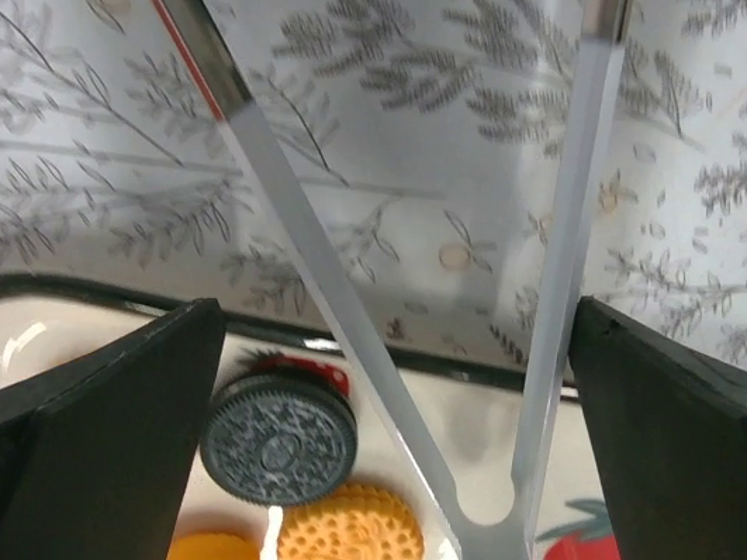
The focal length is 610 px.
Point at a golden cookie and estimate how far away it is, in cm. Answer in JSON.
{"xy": [353, 526], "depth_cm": 19.4}
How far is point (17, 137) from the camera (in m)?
0.15
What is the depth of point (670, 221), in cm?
16.9
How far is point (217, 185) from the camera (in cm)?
16.0
